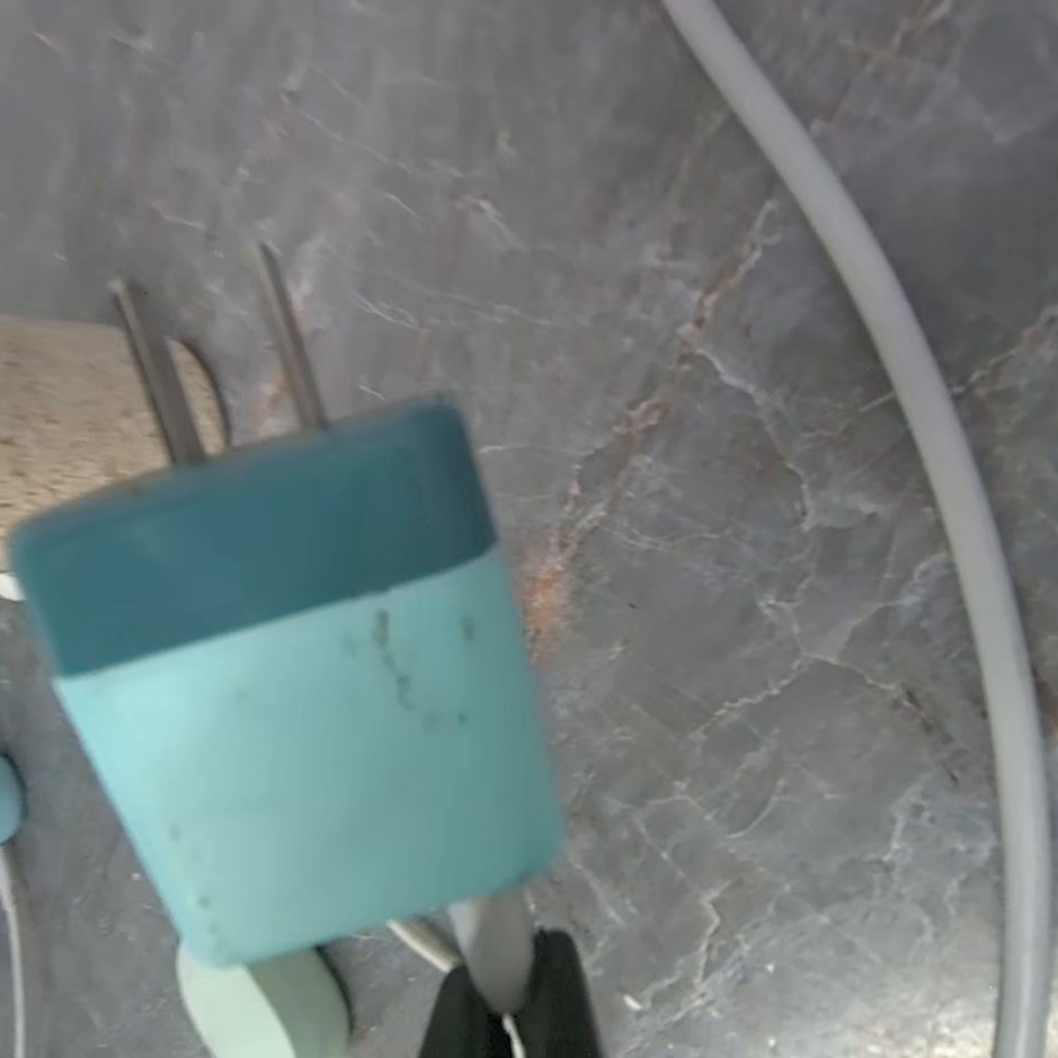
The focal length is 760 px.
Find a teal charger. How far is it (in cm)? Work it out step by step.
Position in the image: (276, 620)
Endpoints: (227, 455), (364, 929)
Apparent span = √((364 − 227)² + (929 − 455)²) = 493 px
Real span ≈ 4.1 cm
Distance = focal length × real span / apparent span = 760 × 4.1 / 493 = 6.3 cm
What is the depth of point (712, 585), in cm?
17.3
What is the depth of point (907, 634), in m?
0.151
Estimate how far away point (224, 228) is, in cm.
25.2
